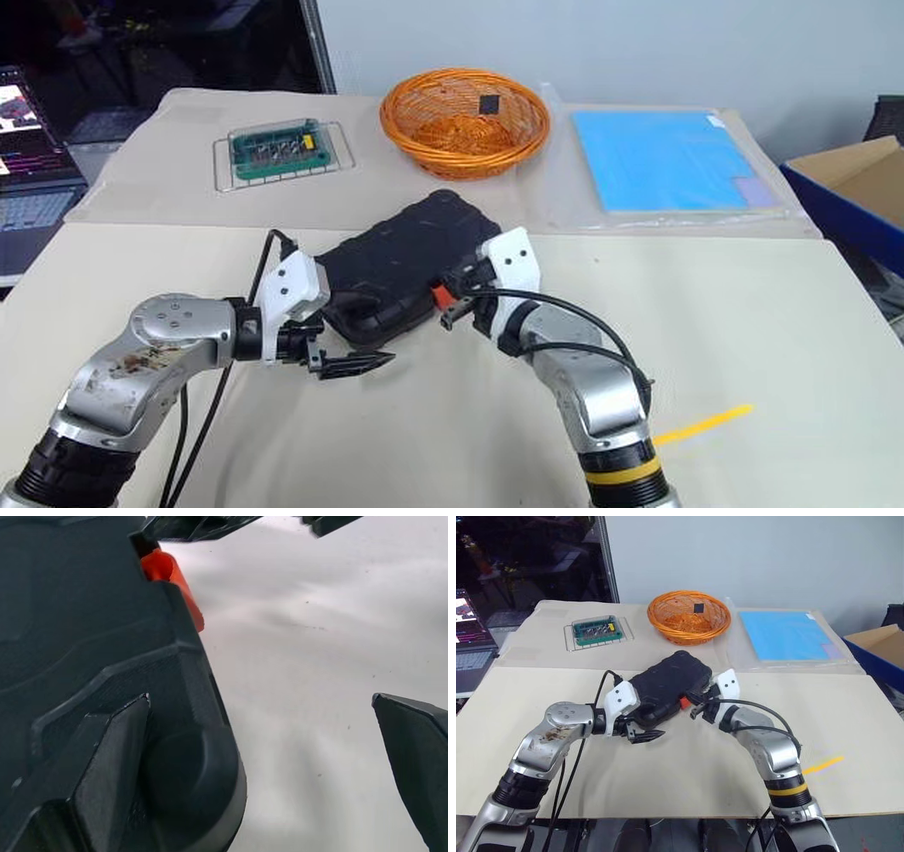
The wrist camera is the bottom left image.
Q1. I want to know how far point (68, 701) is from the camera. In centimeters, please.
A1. 10.6 centimeters.

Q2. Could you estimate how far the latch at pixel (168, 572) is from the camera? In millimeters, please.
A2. 146 millimeters.

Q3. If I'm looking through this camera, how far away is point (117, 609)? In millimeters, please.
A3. 126 millimeters.

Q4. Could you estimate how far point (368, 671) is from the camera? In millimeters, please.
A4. 169 millimeters.

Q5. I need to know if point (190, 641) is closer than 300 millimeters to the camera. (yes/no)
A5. Yes.

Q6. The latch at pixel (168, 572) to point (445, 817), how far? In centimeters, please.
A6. 13.0 centimeters.

